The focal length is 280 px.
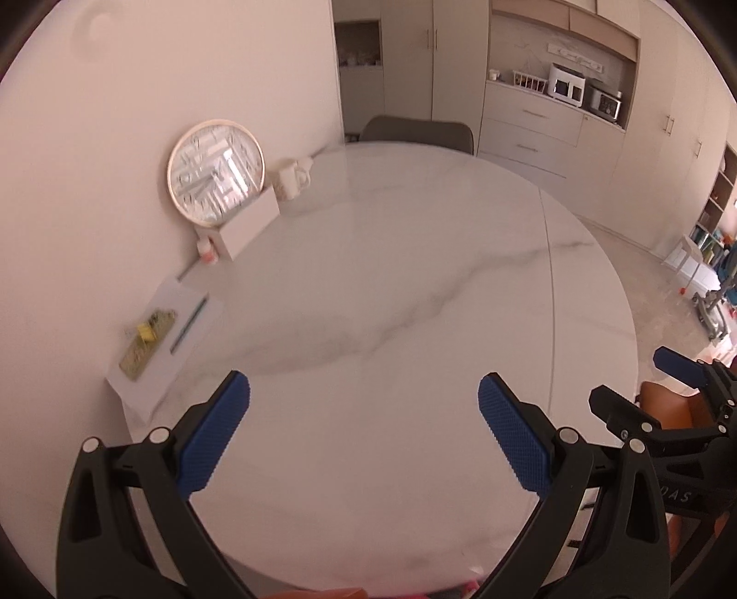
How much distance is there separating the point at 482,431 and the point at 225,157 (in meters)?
0.75

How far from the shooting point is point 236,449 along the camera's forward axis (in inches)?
13.71

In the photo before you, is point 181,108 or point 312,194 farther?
point 312,194

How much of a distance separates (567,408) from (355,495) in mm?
353

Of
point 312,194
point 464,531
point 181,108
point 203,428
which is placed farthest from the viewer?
point 312,194

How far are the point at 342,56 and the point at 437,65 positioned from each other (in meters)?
0.88

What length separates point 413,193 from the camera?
0.74 metres

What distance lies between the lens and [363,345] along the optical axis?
1.488 ft

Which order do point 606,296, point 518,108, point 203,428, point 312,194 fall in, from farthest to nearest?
point 518,108
point 312,194
point 606,296
point 203,428

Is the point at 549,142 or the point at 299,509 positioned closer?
the point at 299,509

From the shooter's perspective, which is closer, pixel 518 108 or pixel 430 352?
pixel 430 352

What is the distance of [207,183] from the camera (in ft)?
1.77

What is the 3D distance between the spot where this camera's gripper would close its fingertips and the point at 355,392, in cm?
29.1

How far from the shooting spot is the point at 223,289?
0.55 metres

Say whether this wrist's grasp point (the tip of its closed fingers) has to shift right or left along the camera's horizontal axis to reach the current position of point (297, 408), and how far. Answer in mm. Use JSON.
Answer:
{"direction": "left", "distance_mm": 98}

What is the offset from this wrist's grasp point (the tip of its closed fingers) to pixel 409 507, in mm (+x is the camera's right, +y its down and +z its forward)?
(60, 234, 162)

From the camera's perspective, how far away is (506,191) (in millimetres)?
745

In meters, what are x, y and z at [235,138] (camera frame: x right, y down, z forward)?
(-0.307, -0.389, 0.550)

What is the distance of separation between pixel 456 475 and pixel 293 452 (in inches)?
8.92

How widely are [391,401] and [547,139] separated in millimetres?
2273

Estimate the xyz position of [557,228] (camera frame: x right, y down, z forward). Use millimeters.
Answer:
(535, -198, 631)

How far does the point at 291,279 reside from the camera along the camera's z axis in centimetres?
55.3

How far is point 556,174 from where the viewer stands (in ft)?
5.72

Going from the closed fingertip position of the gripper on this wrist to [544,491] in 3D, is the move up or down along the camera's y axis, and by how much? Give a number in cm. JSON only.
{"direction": "down", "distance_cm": 2.2}

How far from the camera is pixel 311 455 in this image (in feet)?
1.13

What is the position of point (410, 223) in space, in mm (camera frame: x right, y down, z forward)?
(111, -181, 646)

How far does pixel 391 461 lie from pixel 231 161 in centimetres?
69.1
